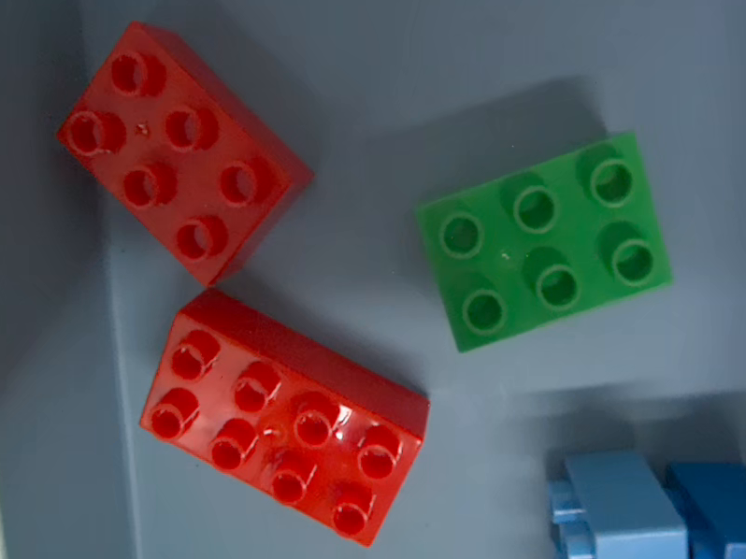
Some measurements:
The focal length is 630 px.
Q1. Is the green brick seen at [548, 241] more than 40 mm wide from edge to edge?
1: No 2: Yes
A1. 1

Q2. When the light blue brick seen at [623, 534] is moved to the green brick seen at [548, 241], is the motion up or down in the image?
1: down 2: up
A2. 2

